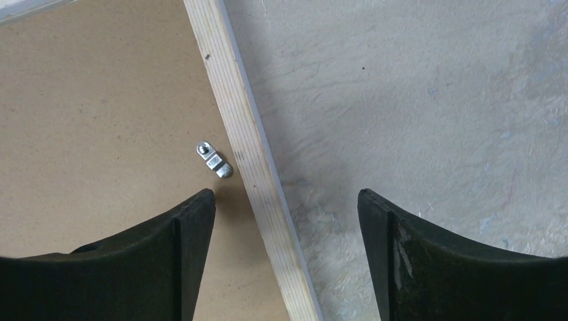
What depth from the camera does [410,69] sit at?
15.4cm

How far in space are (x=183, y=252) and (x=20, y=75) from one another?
0.141 meters

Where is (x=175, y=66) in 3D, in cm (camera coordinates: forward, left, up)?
(15.2, 6.0, 5.2)

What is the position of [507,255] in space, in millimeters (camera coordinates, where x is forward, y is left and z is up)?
(68, -52, -21)

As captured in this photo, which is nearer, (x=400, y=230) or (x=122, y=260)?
(x=122, y=260)

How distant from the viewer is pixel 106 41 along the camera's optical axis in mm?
151

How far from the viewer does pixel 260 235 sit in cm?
16.7

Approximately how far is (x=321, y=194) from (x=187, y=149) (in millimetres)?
79

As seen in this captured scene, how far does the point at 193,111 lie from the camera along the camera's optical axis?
0.512ft

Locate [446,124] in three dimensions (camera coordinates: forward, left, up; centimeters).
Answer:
(15.9, -8.6, 2.3)

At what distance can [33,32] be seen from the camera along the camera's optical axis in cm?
15.0

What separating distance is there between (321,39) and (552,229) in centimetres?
17.4

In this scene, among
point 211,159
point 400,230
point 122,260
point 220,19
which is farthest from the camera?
point 211,159

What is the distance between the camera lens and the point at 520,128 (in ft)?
0.521

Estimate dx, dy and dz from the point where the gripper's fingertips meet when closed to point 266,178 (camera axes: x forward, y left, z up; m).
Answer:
(0.002, 0.010, 0.008)

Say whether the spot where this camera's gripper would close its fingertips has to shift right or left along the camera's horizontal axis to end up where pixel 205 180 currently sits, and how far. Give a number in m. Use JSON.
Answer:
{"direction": "left", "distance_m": 0.045}

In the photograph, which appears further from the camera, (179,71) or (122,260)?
(179,71)

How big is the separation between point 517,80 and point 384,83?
7.1 cm

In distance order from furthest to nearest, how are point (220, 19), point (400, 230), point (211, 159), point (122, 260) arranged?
point (211, 159) → point (220, 19) → point (400, 230) → point (122, 260)

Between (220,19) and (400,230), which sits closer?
(400,230)

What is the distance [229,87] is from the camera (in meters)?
0.143

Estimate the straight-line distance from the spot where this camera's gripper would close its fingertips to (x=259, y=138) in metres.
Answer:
0.032

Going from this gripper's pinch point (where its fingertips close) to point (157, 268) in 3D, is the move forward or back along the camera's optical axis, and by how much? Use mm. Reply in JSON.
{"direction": "back", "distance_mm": 66}

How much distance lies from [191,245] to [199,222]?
1.3cm

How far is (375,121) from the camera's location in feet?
0.521

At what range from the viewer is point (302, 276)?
0.526 feet

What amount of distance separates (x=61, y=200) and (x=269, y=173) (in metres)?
0.123
